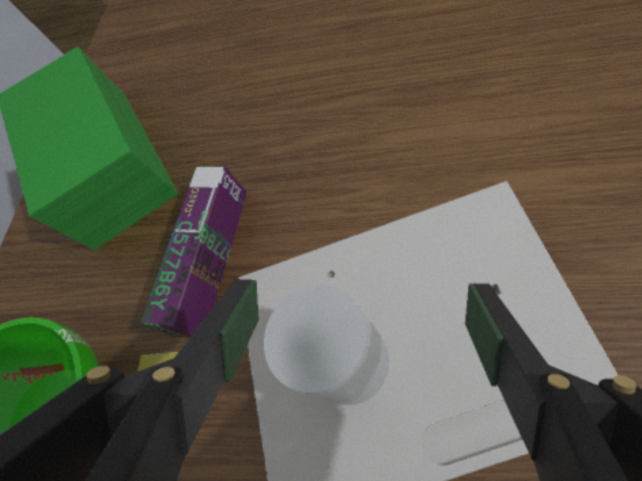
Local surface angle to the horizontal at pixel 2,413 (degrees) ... 35
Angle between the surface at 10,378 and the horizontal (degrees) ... 43
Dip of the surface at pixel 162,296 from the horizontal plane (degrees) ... 0
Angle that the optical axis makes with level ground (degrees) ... 60
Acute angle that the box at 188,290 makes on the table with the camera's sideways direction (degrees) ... 80
